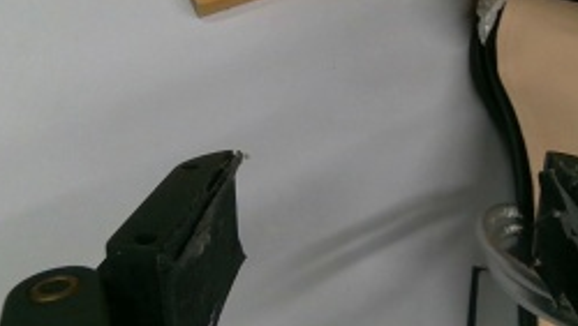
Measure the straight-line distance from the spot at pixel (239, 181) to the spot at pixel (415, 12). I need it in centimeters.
11.7 cm
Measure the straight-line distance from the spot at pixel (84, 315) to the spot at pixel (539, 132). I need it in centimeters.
18.3 cm
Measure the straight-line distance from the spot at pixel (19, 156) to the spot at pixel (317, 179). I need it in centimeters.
11.3 cm
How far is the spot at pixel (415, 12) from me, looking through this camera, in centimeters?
23.6 cm
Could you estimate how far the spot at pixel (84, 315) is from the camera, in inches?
2.6 in
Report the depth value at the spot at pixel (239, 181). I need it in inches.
8.1 in
